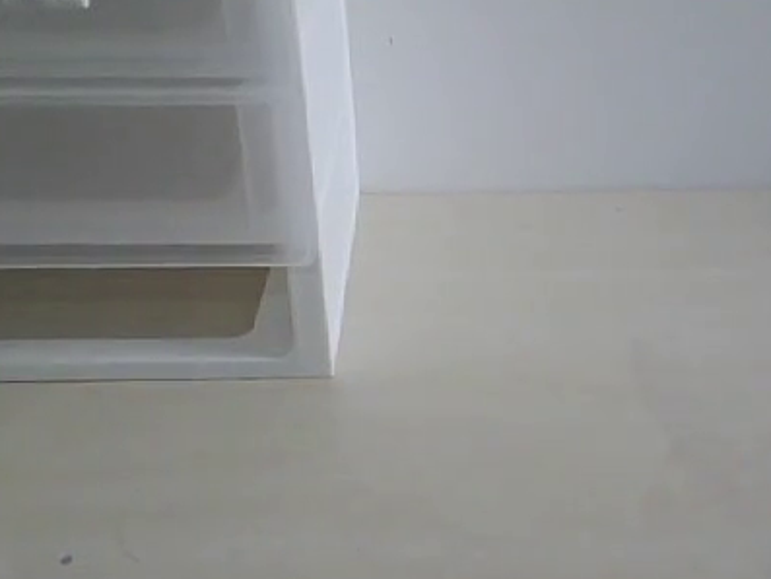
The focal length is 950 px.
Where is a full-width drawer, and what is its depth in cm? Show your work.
Pixel: (51, 175)
Edge pixels: (96, 103), (97, 245)
Size in pixels = √((97 − 96)² + (245 − 103)²) = 142 px
True size ≈ 6.3 cm
Depth = focal length × true size ÷ size in pixels = 950 × 6.3 ÷ 142 = 42.1 cm
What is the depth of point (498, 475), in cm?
40.9
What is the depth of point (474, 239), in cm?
60.0
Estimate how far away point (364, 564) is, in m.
0.363
